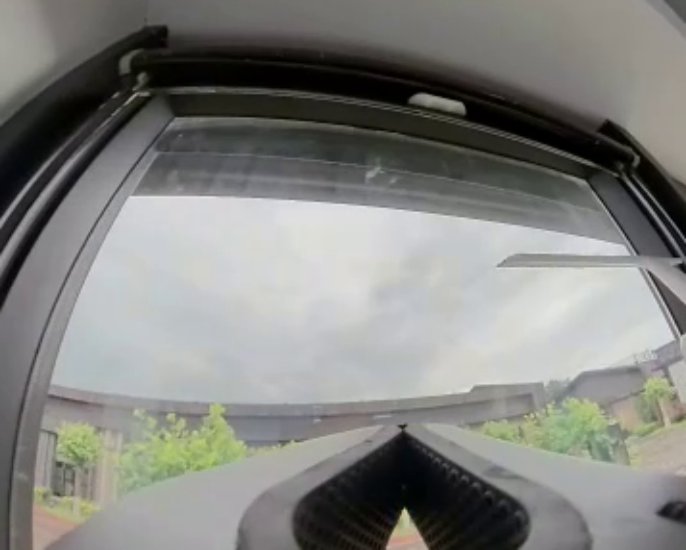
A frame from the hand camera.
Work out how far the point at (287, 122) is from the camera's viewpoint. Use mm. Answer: About 413mm
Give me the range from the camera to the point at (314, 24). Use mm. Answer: About 374mm
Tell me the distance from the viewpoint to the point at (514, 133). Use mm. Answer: About 345mm
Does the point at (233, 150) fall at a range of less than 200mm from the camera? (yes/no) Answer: No
